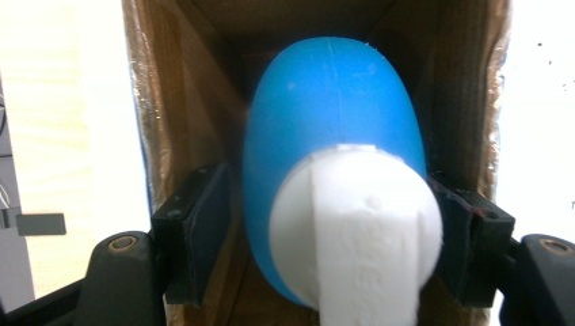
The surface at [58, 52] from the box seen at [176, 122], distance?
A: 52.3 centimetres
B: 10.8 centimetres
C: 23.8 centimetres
C

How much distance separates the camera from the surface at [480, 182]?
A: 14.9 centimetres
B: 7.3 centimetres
B

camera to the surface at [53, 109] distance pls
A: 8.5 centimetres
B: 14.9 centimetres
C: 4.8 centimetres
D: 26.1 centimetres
D

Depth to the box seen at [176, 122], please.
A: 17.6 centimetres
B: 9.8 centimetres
B

